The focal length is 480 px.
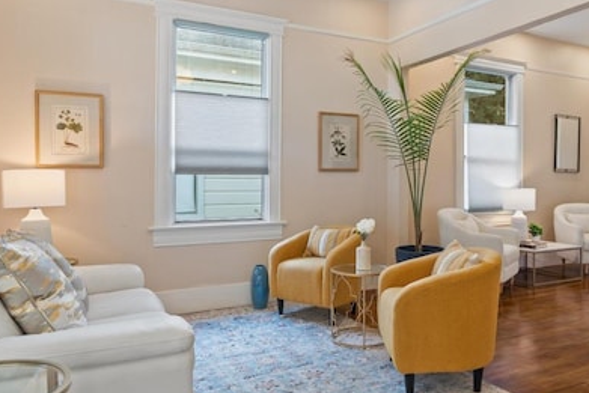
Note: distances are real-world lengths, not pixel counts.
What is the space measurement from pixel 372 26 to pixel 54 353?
173 inches

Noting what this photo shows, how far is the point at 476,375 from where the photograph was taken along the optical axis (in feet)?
8.51

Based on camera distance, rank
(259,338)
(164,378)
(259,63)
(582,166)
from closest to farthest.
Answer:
(164,378) < (259,338) < (259,63) < (582,166)

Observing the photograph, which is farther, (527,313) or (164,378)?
(527,313)

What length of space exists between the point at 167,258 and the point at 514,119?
4432 mm

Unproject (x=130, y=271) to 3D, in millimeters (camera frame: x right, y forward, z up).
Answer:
(-1129, 3545, -522)

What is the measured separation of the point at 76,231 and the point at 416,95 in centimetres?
358

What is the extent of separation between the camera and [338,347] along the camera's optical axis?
11.2 feet

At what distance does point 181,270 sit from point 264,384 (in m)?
1.86

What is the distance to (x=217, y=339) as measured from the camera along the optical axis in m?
3.70

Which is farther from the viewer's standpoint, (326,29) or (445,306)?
(326,29)

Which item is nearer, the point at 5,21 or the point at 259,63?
the point at 5,21

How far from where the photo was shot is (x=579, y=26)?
210 inches

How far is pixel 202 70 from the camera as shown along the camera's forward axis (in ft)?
14.9

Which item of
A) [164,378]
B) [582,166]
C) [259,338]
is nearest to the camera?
[164,378]

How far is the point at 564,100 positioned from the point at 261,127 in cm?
429

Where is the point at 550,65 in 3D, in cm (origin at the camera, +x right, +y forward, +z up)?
(345, 595, 176)

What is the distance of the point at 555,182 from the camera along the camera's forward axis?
605 cm

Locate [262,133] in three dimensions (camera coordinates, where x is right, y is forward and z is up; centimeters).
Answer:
(-29, 468, 62)

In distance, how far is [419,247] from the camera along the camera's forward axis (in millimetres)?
4170

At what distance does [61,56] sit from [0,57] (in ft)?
1.29

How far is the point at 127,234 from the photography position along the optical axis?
4261 mm

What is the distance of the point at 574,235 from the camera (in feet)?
17.7
